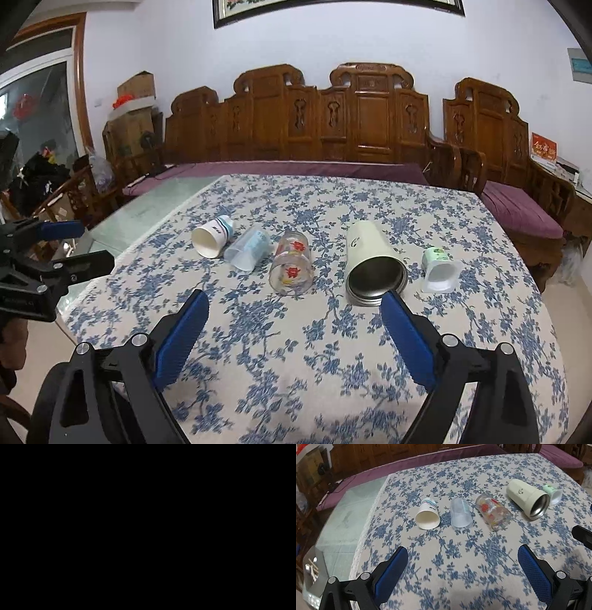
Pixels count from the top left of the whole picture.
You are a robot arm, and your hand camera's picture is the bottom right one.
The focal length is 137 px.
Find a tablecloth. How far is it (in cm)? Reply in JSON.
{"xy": [454, 579], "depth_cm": 27.7}
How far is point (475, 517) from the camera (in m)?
0.416
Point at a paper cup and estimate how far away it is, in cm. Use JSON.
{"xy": [428, 514], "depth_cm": 37.0}
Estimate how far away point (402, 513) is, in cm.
45.9
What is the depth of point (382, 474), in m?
1.045
